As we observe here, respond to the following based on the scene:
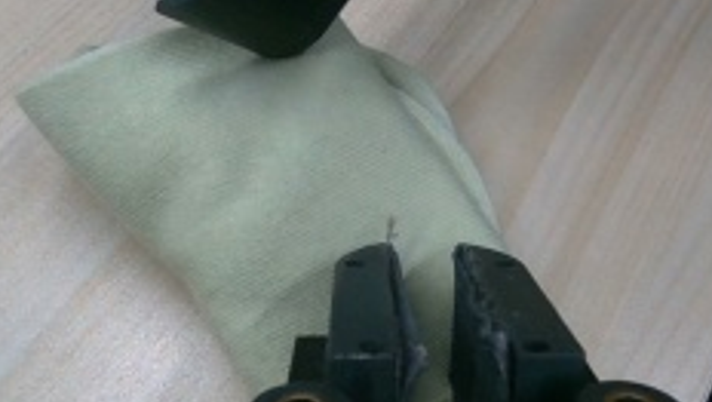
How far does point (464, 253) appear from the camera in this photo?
0.322 ft

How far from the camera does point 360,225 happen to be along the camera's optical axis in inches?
4.00

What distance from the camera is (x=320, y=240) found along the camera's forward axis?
0.328 ft

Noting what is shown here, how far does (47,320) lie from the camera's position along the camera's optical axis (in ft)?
0.401

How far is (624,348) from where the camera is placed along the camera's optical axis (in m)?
0.126

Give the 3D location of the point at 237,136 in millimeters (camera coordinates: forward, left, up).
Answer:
(99, 17, 9)

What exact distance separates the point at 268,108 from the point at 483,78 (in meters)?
0.068

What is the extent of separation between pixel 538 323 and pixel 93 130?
0.066m

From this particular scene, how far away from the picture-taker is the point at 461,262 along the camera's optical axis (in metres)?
0.098

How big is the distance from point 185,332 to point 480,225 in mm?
58

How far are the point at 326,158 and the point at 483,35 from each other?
74 mm

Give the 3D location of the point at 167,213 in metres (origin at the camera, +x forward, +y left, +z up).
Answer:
(0.098, 0.027, -0.002)

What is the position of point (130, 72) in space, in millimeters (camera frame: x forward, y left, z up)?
(96, 32, 18)

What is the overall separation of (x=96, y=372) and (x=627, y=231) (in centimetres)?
10.8

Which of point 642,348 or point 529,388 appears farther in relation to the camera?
point 642,348

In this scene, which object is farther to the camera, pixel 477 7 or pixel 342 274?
pixel 477 7

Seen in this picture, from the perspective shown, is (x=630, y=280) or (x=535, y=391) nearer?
(x=535, y=391)

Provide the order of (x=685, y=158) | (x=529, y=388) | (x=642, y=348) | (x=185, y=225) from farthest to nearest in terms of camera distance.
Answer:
(x=685, y=158) → (x=642, y=348) → (x=185, y=225) → (x=529, y=388)

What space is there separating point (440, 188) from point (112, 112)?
0.052 m

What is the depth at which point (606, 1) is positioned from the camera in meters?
0.165

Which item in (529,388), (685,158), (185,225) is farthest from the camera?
(685,158)

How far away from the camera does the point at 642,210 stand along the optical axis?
0.460 feet

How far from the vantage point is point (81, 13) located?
15.5cm
